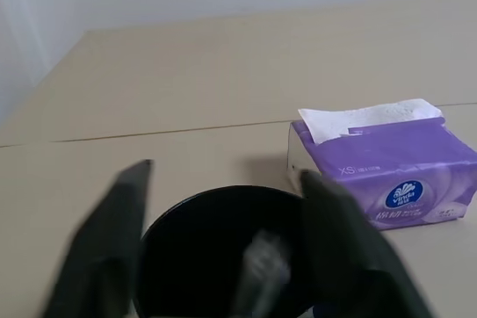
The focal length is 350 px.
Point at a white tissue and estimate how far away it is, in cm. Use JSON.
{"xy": [328, 126], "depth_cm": 28.5}
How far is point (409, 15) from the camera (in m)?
0.717
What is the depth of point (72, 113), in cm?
51.1
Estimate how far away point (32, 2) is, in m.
0.965
